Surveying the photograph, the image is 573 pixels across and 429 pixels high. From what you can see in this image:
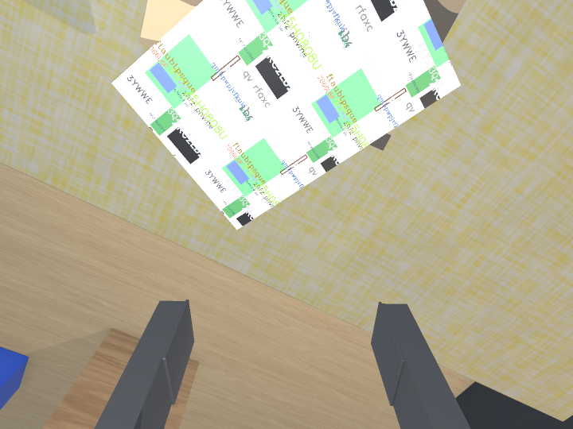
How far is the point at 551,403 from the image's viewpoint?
0.54m

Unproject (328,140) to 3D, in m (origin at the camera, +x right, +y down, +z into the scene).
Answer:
(0.047, -0.083, 0.355)

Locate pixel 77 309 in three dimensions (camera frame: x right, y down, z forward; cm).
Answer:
(-87.4, 39.8, 133.3)

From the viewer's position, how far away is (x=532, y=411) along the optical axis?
1225 mm

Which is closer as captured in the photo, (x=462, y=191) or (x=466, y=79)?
(x=466, y=79)

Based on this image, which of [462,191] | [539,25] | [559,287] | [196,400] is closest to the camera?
[539,25]

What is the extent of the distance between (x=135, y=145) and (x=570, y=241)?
54.7cm

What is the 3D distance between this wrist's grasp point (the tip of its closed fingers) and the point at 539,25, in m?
0.39

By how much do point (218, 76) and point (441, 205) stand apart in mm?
296

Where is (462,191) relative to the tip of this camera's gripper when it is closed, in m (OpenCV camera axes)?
(0.211, -0.066, 0.266)

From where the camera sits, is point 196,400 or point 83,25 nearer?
point 83,25

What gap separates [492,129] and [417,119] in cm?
8.4

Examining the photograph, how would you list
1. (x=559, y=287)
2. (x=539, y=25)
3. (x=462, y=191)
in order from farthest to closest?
(x=559, y=287)
(x=462, y=191)
(x=539, y=25)

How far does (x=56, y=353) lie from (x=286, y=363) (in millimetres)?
1045

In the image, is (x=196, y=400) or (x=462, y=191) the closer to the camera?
(x=462, y=191)

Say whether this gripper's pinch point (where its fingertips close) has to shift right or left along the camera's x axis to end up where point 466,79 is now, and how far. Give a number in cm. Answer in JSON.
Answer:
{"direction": "right", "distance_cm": 18.7}

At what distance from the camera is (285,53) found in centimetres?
32.0

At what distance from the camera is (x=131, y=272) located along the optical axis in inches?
49.37

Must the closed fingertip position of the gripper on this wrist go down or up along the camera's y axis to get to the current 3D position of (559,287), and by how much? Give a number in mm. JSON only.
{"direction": "down", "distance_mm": 61}

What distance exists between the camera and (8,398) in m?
1.46

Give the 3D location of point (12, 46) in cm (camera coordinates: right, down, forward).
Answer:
(-27.6, -17.0, 32.1)

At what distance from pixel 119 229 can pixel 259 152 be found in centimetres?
100.7

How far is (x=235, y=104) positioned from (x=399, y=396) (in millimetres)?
313

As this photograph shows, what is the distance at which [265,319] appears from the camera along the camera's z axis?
1.35 meters

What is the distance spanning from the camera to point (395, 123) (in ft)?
1.14

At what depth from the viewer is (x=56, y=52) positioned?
1.059ft

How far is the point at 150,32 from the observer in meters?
0.31
